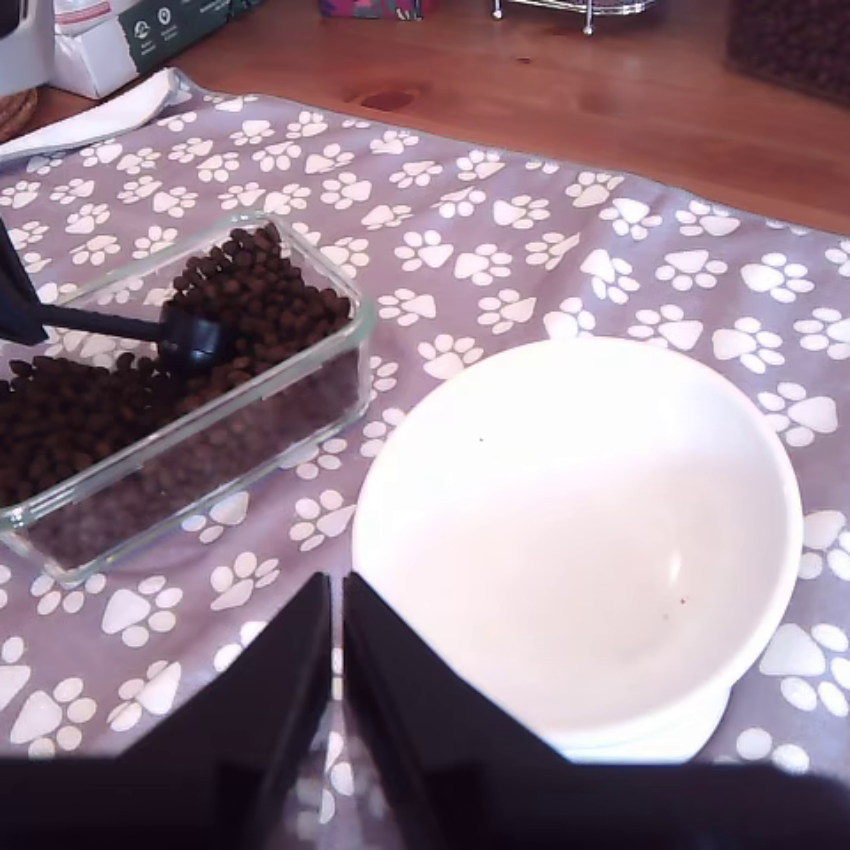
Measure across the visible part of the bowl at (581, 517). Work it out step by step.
True size ≈ 12.8 cm
Edges: (423, 402), (760, 652)
Size in the image = √((760 − 423)² + (652 − 402)²) = 420 px
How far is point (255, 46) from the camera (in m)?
0.693
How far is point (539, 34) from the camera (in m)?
0.612
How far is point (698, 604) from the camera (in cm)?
23.6
